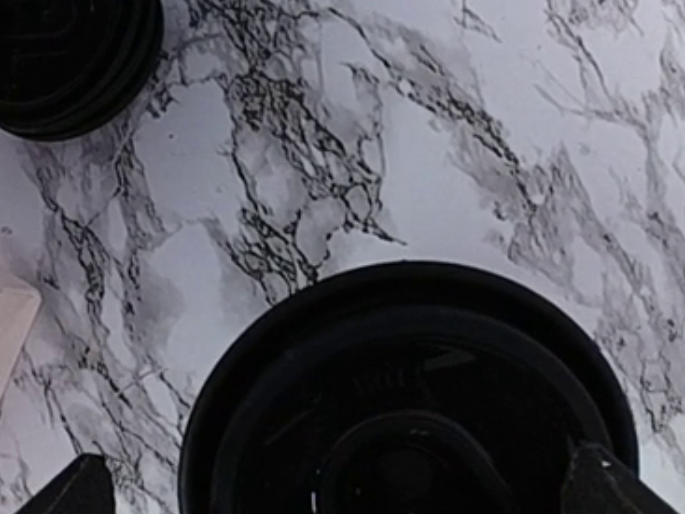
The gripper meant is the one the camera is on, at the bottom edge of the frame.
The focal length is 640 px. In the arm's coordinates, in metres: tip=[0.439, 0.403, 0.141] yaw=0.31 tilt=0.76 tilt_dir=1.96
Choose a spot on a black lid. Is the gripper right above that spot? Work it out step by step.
Black lid: pixel (47, 12)
Spot straight below the gripper: (343, 484)
Error right in the picture ≈ -0.118 m
Error up in the picture ≈ 0.150 m
Picture right, in the arm's axes = (cos(yaw), sin(yaw)) = (cos(0.31), sin(0.31)) = (0.952, 0.305)
Picture up, in the arm's axes = (-sin(yaw), cos(yaw)) = (-0.305, 0.952)
Move = error right · picture right + error up · picture up = -0.118 · (0.952, 0.305) + 0.150 · (-0.305, 0.952) = (-0.158, 0.107) m
Target = tip + move = (0.439, 0.403) + (-0.158, 0.107) = (0.281, 0.510) m
Length of the move = √((-0.158)² + 0.107²) = 0.191 m
Lined up (within 0.02 m)? 0.191 ≥ 0.02, so no
